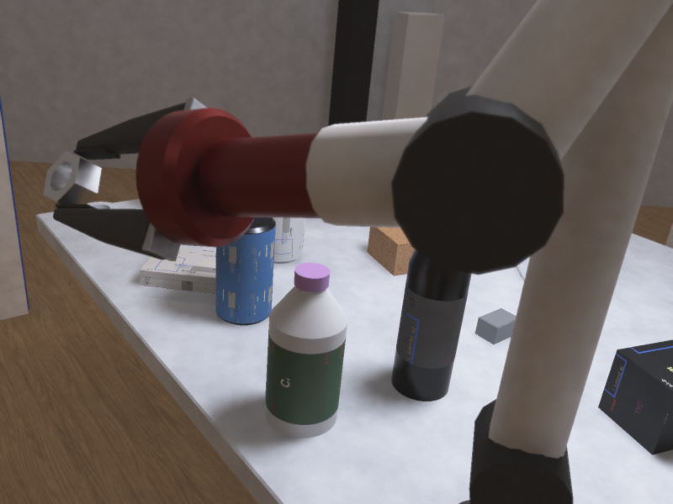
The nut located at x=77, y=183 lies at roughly 39 cm from the camera.
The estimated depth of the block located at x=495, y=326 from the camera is 72 cm.
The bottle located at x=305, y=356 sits 52 cm from the camera.
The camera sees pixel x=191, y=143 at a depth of 31 cm.
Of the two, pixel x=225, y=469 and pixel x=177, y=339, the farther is pixel x=225, y=469.
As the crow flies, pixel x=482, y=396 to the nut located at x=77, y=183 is 44 cm.
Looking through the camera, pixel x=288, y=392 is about 54 cm away.
